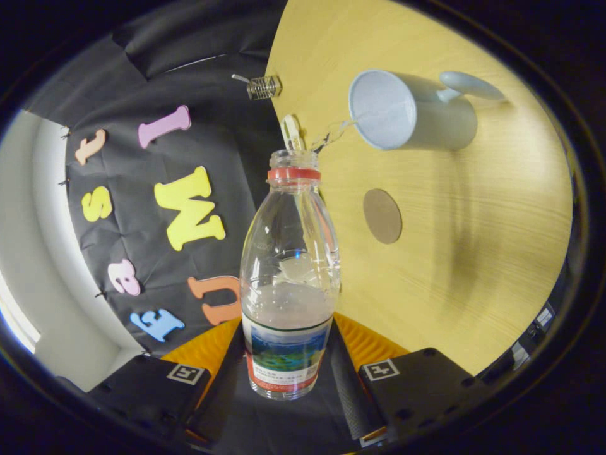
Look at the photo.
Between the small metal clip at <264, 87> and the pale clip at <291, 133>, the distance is 20 cm.
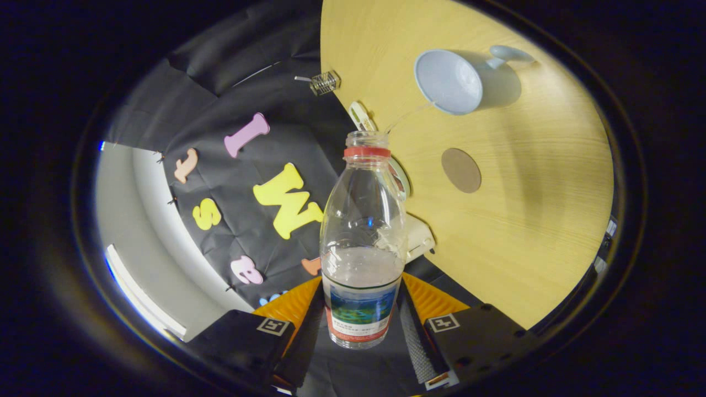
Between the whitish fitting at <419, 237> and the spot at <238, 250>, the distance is 102 cm.
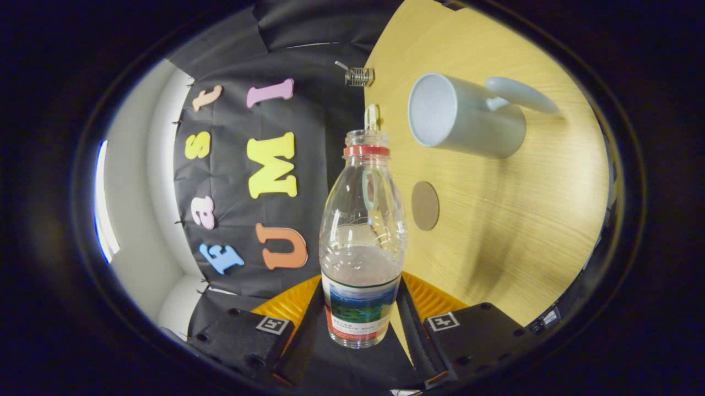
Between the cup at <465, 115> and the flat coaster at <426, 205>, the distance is 27 cm.
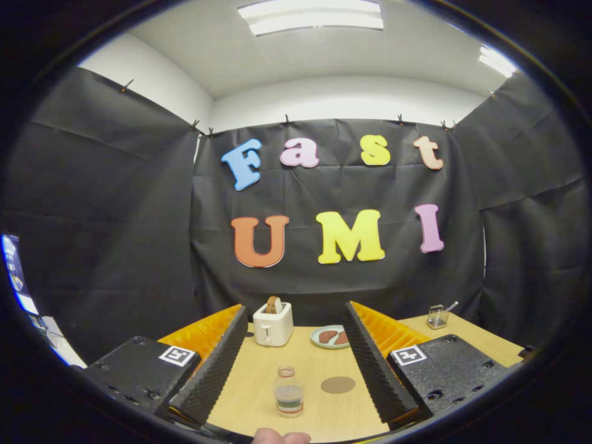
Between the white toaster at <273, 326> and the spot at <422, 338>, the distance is 66 cm.
